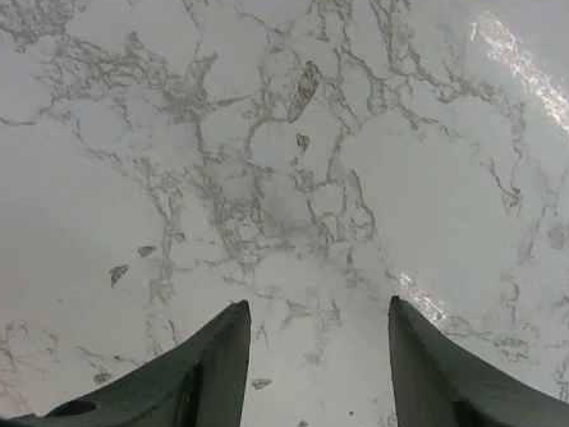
camera to the spot at pixel column 243, row 294 distance pls
In centimeters, please. Digits only. 24.8
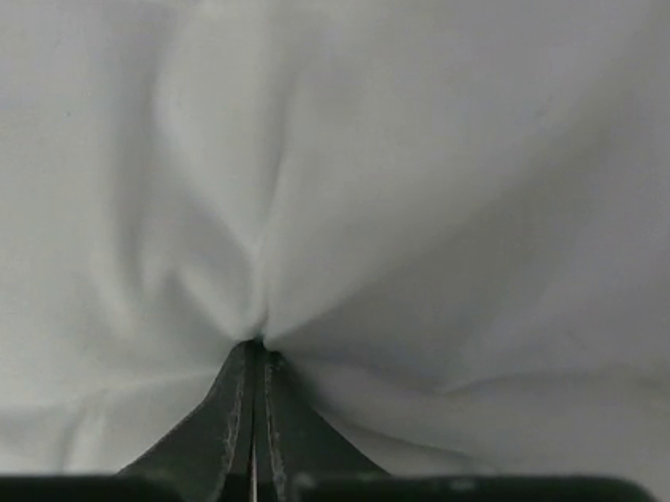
camera to the spot at pixel column 525, row 184 distance pls
In centimeters, please. Digits only. 13.7
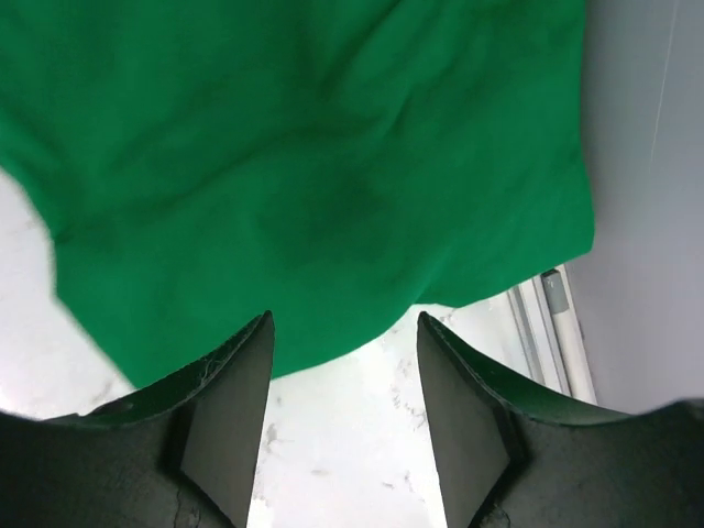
camera to the spot at pixel column 249, row 426 distance pls
In centimeters, please. Digits only. 11.2
